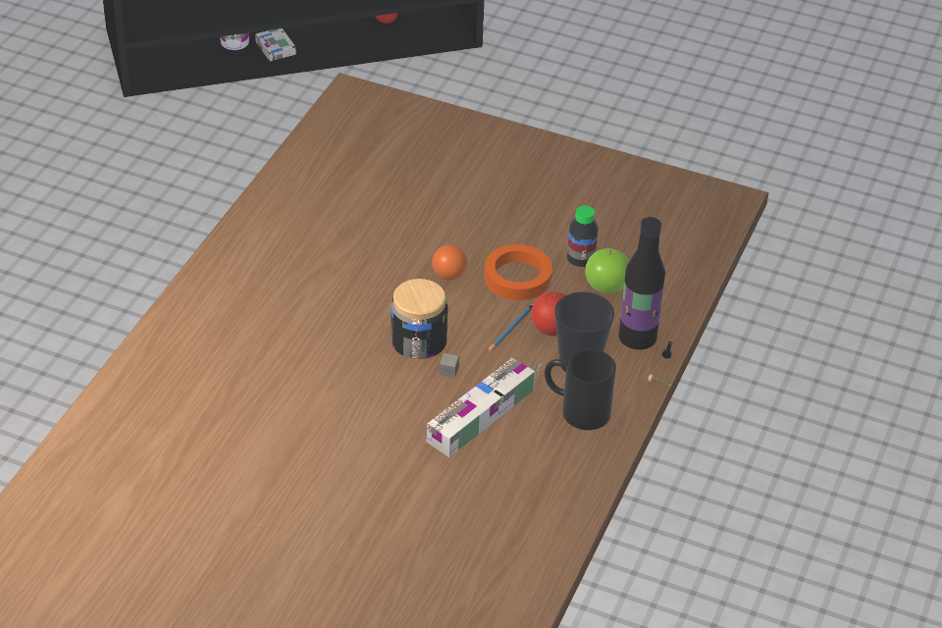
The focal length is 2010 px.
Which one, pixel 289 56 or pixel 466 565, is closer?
pixel 466 565

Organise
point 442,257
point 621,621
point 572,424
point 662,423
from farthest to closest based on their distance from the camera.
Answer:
point 662,423 → point 621,621 → point 442,257 → point 572,424

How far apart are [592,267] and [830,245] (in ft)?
4.963

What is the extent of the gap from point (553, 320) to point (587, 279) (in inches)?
5.37

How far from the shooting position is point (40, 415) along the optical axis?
161.22 inches

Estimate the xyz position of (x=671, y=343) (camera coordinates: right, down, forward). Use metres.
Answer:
(0.311, 0.046, 3.121)

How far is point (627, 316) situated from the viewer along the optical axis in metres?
3.087

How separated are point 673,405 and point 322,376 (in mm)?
1288

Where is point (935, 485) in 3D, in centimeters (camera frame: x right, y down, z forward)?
(92.9, 34.2, 402.8)

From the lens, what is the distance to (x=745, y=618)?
3.765m

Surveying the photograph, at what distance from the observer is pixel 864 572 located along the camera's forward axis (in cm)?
385.6

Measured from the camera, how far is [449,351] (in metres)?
3.106

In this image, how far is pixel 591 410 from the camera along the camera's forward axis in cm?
296.3

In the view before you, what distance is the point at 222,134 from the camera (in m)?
4.787

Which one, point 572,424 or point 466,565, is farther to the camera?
point 572,424

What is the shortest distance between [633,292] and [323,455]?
531mm

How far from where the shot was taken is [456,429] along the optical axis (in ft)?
9.608
